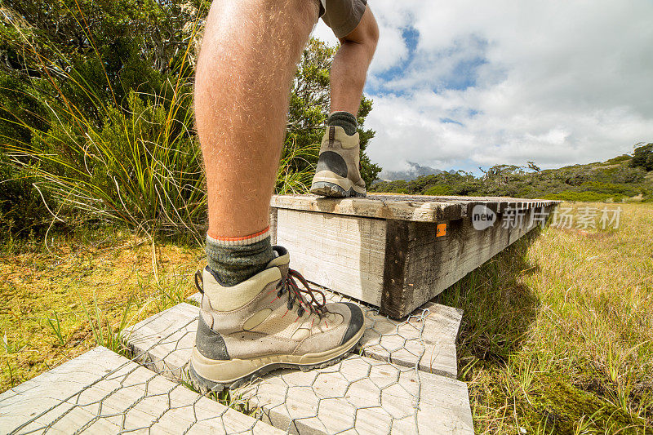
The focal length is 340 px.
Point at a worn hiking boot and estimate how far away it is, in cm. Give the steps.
Pixel: (267, 326)
Edges: (195, 339), (362, 310)
Apparent size = sqrt((362 - 195)^2 + (339 - 310)^2) = 169 px
Actual size: about 28.8 cm
Depth = focal length * actual size / apparent size = 340 * 28.8 / 169 = 57.9 cm
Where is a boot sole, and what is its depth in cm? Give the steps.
Pixel: (266, 367)
Edges: (189, 379), (357, 343)
Apparent size = sqrt((357 - 189)^2 + (379 - 343)^2) = 172 px
Actual size: about 29.5 cm
Depth = focal length * actual size / apparent size = 340 * 29.5 / 172 = 58.3 cm
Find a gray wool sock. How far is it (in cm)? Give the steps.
Pixel: (238, 258)
Edges: (208, 264), (273, 251)
Apparent size = sqrt((273 - 208)^2 + (264 - 251)^2) = 66 px
Actual size: about 10.5 cm
Depth = focal length * actual size / apparent size = 340 * 10.5 / 66 = 54.1 cm
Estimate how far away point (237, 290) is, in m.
0.550
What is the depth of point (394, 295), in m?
0.732
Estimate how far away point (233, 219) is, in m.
0.520
